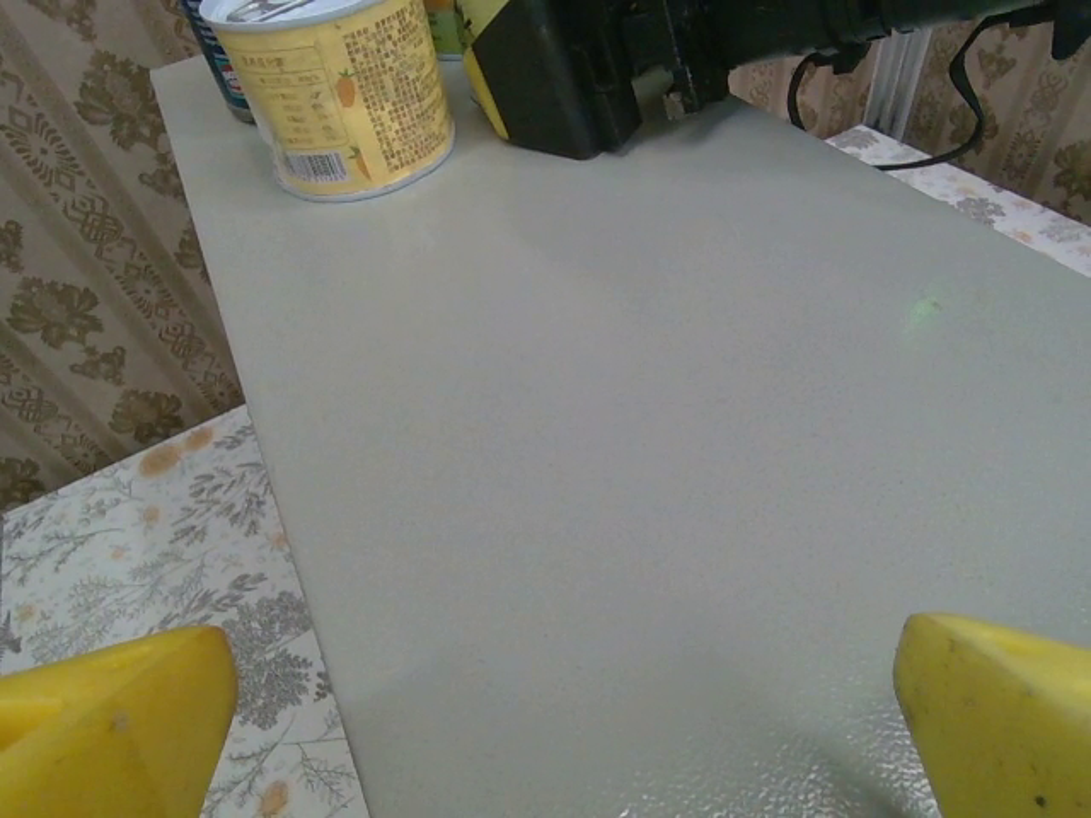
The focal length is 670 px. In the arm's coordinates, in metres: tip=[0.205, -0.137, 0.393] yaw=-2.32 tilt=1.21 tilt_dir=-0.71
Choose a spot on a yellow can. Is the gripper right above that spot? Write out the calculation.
Yellow can: at (338, 75)
Where the gripper would land: (584, 726)
Offset right in the picture ≈ -0.069 m
Offset up in the picture ≈ 0.189 m
Picture right, in the arm's axes = (cos(yaw), sin(yaw)) = (cos(-2.32), sin(-2.32)) = (-0.681, -0.732)
Picture up, in the arm's axes = (-sin(yaw), cos(yaw)) = (0.732, -0.681)
Move = offset right · picture right + offset up · picture up = -0.069 · (-0.681, -0.732) + 0.189 · (0.732, -0.681) = (0.185, -0.078) m
New position = tip + move = (0.205, -0.137) + (0.185, -0.078) = (0.390, -0.215) m
Length of the move = √(0.185² + (-0.078)²) = 0.201 m
Lined up (within 0.02 m)? 0.201 ≥ 0.02, so no
